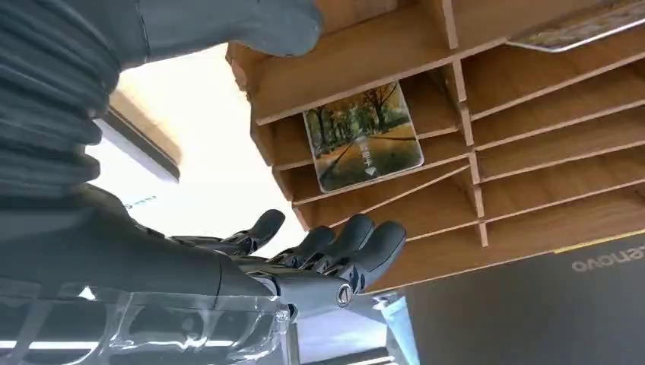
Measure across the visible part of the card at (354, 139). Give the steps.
True size ≈ 5.3 cm
Edges: (312, 153), (411, 122)
Apparent size = √((411 − 312)² + (153 − 122)²) = 104 px
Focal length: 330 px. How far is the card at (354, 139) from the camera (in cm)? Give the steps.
Depth = focal length × true size ÷ apparent size = 330 × 5.3 ÷ 104 = 16.8 cm
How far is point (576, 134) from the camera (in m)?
0.182
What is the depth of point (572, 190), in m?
0.194
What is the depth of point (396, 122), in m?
0.169
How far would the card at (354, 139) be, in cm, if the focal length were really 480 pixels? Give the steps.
Depth = focal length × true size ÷ apparent size = 480 × 5.3 ÷ 104 = 24.5 cm
